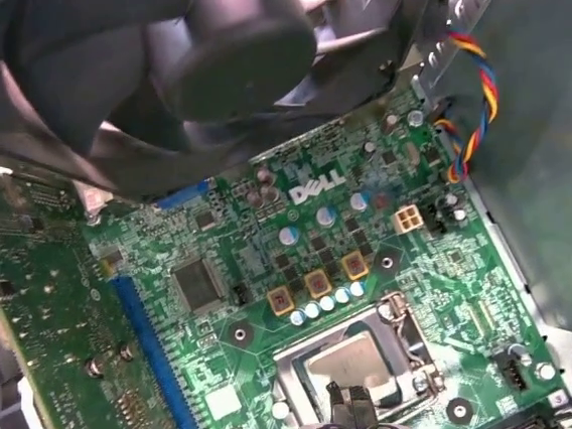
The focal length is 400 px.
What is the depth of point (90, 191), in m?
0.16
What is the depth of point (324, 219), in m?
0.18
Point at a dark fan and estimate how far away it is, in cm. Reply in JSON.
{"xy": [157, 88], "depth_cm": 8.5}
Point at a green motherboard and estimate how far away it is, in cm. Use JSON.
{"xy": [186, 324], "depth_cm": 18.2}
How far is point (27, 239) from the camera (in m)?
0.13
